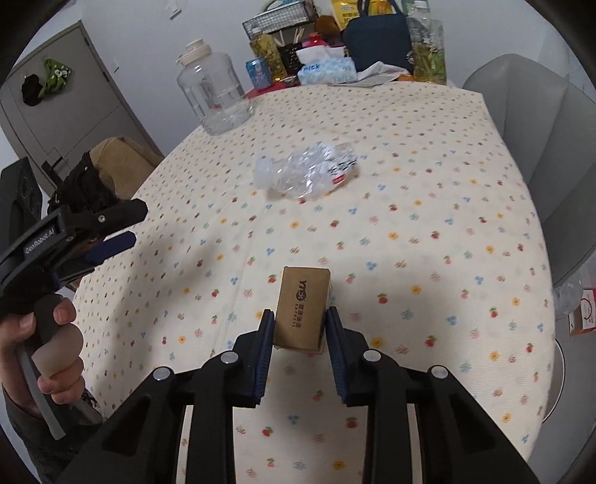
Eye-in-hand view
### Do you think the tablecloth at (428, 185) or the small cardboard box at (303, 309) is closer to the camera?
The small cardboard box

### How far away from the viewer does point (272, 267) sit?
19.4 cm

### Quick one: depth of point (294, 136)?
31.4 cm

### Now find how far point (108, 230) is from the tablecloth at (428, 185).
27.8 cm

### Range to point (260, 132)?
36.0 cm

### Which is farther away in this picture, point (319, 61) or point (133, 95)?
Point (133, 95)

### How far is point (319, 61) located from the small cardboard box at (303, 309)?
57.9 cm

